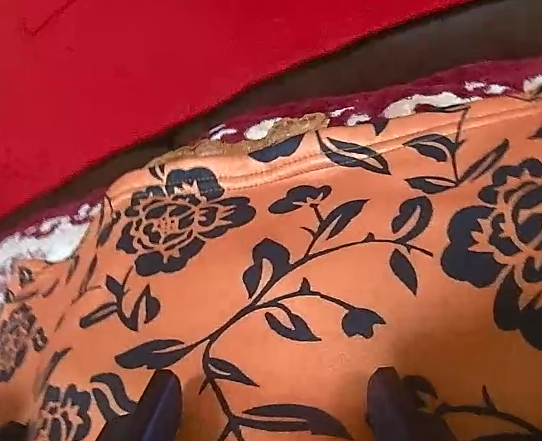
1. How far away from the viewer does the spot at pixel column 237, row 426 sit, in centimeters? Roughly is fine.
12 cm
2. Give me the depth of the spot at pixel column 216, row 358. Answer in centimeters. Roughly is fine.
15 cm
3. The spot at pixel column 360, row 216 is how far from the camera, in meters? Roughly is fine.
0.17 m
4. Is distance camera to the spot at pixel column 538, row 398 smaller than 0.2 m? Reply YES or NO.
YES
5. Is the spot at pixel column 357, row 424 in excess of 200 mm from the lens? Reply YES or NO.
NO
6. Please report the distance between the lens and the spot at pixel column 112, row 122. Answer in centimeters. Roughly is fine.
45 cm
